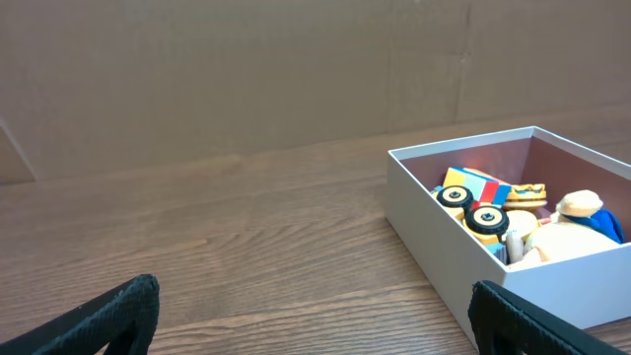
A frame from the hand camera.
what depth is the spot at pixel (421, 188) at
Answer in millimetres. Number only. 286
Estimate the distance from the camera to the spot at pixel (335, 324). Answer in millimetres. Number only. 273
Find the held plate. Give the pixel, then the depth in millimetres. Can't see any held plate
